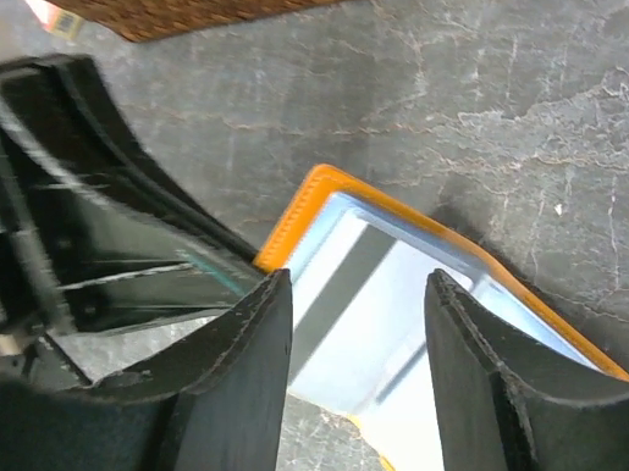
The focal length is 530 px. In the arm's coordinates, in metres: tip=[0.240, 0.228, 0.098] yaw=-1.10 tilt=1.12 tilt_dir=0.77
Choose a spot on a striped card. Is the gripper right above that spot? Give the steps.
Striped card: pixel (343, 267)
Where the gripper would land: (469, 285)
Gap right in the picture ≈ -0.030 m
Gap up in the picture ≈ 0.006 m
Picture right, in the arm's axes = (cos(yaw), sin(yaw)) = (cos(-1.10), sin(-1.10)) = (0.454, -0.891)
Picture up, in the arm's axes = (-sin(yaw), cos(yaw)) = (0.891, 0.454)
Move = gap right × picture right + gap up × picture up = -0.030 × (0.454, -0.891) + 0.006 × (0.891, 0.454) = (-0.008, 0.029) m
Target = tip + move = (0.240, 0.228) + (-0.008, 0.029) = (0.232, 0.257) m
Length of the move = √((-0.008)² + 0.029²) = 0.030 m
Lined up (within 0.02 m)? 0.030 ≥ 0.02, so no
